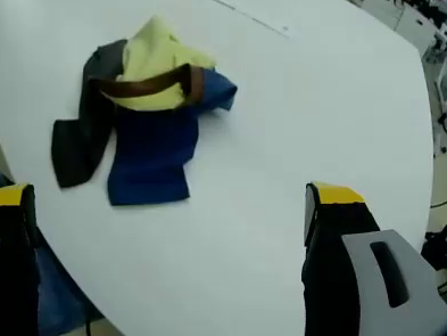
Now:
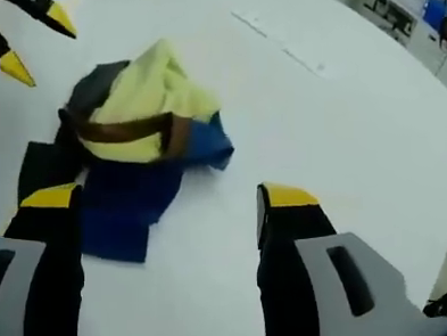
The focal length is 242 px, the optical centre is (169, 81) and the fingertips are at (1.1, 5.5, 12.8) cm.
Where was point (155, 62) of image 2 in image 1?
[156, 33]
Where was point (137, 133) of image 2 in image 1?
[161, 86]
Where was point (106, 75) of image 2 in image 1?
[110, 53]
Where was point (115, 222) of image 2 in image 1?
[150, 168]
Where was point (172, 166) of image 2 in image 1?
[190, 112]
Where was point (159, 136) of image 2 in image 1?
[179, 85]
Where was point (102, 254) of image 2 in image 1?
[143, 199]
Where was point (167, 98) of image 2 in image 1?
[177, 57]
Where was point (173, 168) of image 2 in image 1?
[191, 114]
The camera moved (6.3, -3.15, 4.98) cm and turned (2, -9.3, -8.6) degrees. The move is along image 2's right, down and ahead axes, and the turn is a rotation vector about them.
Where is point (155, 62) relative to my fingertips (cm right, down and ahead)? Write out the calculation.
Match in image 1: (156, 33)
Lens distortion: small
Without the rotation = (156, 33) rotated by (-2, 9.3, 8.6) degrees = (202, 43)
Shift in x = 202 - 155 = 47 px
Pixels from centre = 202 - 169 = 33 px
Depth = (focal length · move right - pixels from centre · move ahead) / shift = (242 · 6.3 - 33 · 4.98) / 47 = (1524.6 - 164.34) / 47 = 1360.26 / 47 = 28.9 cm
Right of the camera = (x - centre x) · depth / focal length = (155 - 169) · 28.9 / 242 = -1.7 cm
Down from the camera = (y - centre y) · depth / focal length = (62 - 81) · 28.9 / 242 = -2.3 cm
Offset = (right, down, depth) - fingertips = (-1.7, -2.3, 28.9) - (1.1, 5.5, 12.8) = (-2.8, -7.8, 16.1) cm
Between the fingers? no
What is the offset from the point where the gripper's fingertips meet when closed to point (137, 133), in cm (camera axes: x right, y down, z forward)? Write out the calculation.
Match in image 1: (161, 86)
Lens distortion: small
Without the rotation = (161, 86) rotated by (-2, 9.3, 8.6) degrees = (199, 96)
Shift in x = 199 - 137 = 62 px
Pixels from centre = 199 - 169 = 30 px
Depth = (focal length · move right - pixels from centre · move ahead) / shift = (242 · 6.3 - 30 · 4.98) / 62 = (1524.6 - 149.4) / 62 = 1375.2 / 62 = 22.2 cm
Right of the camera = (x - centre x) · depth / focal length = (137 - 169) · 22.2 / 242 = -2.9 cm
Down from the camera = (y - centre y) · depth / focal length = (133 - 81) · 22.2 / 242 = 4.8 cm
Offset = (right, down, depth) - fingertips = (-2.9, 4.8, 22.2) - (1.1, 5.5, 12.8) = (-4.0, -0.7, 9.4) cm
Between the fingers? no
